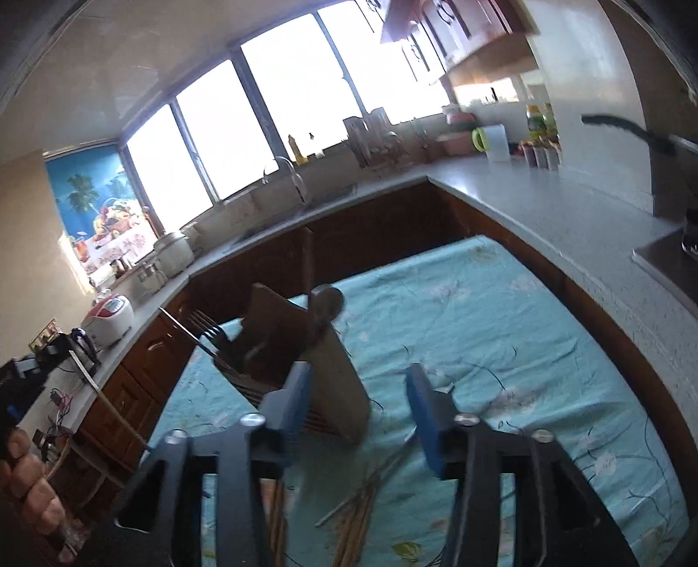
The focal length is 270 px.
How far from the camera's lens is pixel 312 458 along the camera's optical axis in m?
0.277

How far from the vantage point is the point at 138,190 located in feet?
5.519

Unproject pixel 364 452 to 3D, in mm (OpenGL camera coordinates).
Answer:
(11, -169, -263)

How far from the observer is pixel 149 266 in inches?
57.53

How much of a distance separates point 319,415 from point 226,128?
2149 mm

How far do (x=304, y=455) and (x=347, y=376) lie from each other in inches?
4.89

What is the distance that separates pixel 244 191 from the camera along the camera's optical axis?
1833 millimetres

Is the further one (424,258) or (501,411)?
(424,258)

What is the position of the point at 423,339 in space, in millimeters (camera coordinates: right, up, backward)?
(99, -57, -375)

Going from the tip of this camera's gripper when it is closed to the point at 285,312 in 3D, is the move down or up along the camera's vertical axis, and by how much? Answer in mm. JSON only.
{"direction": "up", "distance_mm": 24}

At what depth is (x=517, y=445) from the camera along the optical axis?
64 mm

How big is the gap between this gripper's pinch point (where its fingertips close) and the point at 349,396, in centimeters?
15.3

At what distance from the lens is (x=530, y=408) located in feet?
0.721

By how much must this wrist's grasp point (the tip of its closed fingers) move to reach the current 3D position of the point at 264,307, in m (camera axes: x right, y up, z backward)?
(-0.097, 0.028, -0.148)

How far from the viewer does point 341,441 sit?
0.285 metres

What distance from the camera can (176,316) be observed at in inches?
48.10

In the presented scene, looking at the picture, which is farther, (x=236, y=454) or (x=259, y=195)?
(x=259, y=195)

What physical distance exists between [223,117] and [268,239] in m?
1.246

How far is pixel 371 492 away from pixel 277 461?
0.703 ft

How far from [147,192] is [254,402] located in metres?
2.523

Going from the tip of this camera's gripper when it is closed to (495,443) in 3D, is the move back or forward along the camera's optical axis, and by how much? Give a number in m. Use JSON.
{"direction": "back", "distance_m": 0.066}

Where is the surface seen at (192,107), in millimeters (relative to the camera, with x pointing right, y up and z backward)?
(-1296, 1529, -1438)

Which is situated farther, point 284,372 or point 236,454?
point 284,372

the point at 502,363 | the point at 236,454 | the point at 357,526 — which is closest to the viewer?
the point at 236,454

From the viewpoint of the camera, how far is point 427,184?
43.67 inches

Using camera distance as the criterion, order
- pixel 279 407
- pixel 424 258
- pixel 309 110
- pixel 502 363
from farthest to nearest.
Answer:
pixel 309 110 → pixel 424 258 → pixel 502 363 → pixel 279 407

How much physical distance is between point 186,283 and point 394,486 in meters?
1.559
